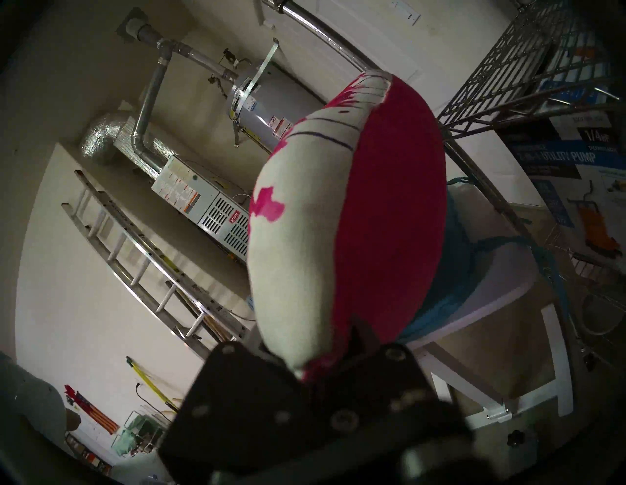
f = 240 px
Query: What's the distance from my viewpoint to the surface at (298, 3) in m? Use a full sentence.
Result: The estimated depth of the surface at (298, 3) from the camera is 1.1 m.
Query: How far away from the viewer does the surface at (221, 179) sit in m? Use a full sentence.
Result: In this image, the depth of the surface at (221, 179) is roughly 2.2 m.
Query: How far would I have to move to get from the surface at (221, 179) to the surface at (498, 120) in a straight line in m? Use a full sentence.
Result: Taking depth into account, the surface at (221, 179) and the surface at (498, 120) are 2.2 m apart.
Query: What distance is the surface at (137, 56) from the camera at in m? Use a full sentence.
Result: Seen from the camera, the surface at (137, 56) lies at a depth of 1.9 m.
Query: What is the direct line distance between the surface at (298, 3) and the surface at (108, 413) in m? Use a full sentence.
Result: The Euclidean distance from the surface at (298, 3) to the surface at (108, 413) measures 4.4 m.
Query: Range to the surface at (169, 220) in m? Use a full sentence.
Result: The surface at (169, 220) has a depth from the camera of 2.2 m.
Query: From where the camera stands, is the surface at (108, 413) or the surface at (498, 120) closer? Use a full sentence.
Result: Checking the surface at (108, 413) against the surface at (498, 120), the one with less depth is the surface at (498, 120).
